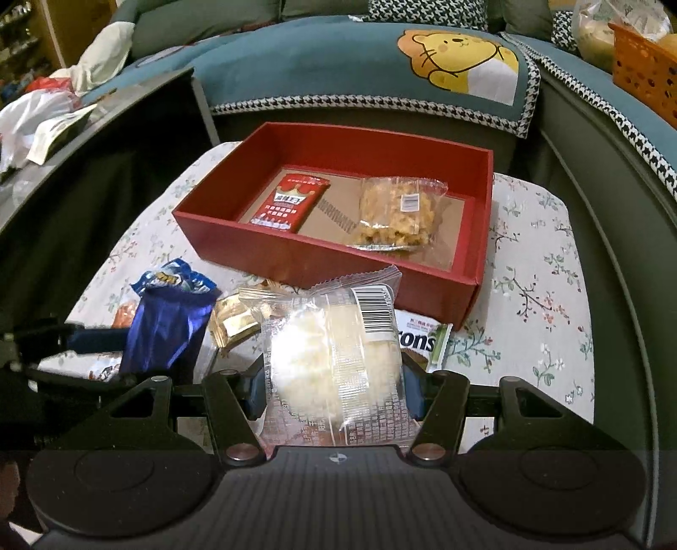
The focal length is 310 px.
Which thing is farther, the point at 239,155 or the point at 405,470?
the point at 239,155

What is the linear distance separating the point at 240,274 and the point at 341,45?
18.59 inches

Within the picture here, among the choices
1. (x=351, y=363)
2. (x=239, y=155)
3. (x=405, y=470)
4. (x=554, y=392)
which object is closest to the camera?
(x=405, y=470)

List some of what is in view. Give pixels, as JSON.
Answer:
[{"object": "clear-wrapped rice cake", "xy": [334, 360]}]

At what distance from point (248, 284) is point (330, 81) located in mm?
445

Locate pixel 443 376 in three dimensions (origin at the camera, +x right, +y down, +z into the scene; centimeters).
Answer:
(3.4, 2.9, 9.5)

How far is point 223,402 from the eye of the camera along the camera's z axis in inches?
3.01

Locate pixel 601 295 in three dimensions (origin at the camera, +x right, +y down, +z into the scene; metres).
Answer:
(0.348, 0.013, 0.309)

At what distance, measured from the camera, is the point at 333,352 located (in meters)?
0.12

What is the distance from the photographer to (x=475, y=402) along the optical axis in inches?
3.20

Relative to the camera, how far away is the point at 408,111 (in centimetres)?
53.6

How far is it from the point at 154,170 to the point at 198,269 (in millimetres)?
402

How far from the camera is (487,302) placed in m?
0.26

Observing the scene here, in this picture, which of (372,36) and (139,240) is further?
(372,36)

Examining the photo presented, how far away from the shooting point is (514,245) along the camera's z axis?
291mm

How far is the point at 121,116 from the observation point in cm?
38.4

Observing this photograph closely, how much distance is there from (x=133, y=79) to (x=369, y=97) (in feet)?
2.41

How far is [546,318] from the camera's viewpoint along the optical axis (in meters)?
0.24
